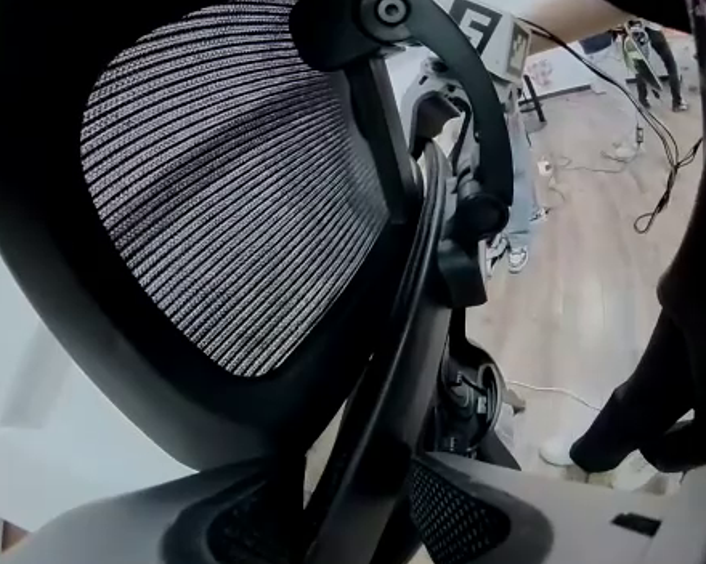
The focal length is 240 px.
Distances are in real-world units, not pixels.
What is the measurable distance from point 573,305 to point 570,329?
0.140 metres

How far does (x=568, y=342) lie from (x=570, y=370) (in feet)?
0.459

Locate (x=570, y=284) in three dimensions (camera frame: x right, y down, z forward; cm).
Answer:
(109.7, -3.6, 99.4)

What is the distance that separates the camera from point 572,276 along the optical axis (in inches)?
39.98

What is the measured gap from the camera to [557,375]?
0.773 m

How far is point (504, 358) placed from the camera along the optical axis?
0.983m

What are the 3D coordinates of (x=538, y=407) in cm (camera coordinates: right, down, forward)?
(75.6, 47.5, 74.1)

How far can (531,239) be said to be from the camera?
133.2cm

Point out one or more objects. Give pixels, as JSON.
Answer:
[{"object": "chair", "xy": [227, 191]}]

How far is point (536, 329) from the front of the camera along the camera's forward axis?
97.0 centimetres

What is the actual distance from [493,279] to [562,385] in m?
0.726

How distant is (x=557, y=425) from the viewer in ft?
2.121

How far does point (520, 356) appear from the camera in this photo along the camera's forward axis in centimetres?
93.7

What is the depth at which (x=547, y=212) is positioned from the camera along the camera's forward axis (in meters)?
1.388
